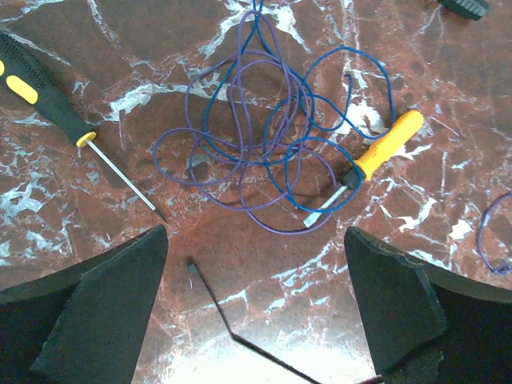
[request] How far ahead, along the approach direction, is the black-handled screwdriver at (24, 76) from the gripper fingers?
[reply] Approximately 9.0 cm
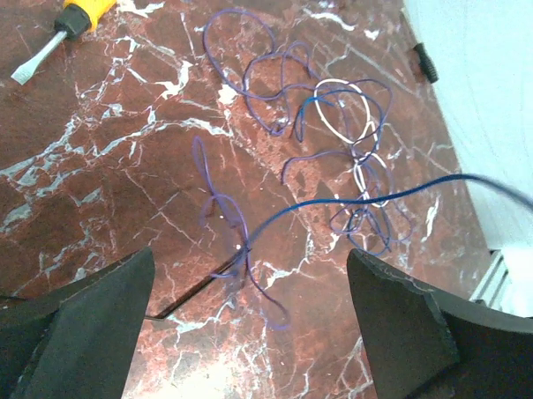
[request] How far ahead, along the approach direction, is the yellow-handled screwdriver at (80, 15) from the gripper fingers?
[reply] Approximately 12.5 cm
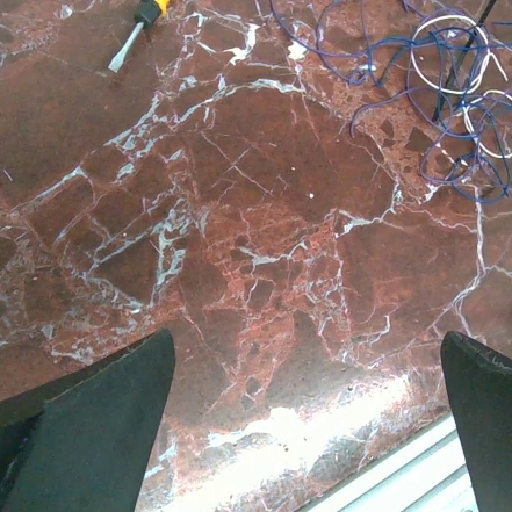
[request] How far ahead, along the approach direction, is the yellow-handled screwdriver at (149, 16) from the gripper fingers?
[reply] Approximately 25.0 cm
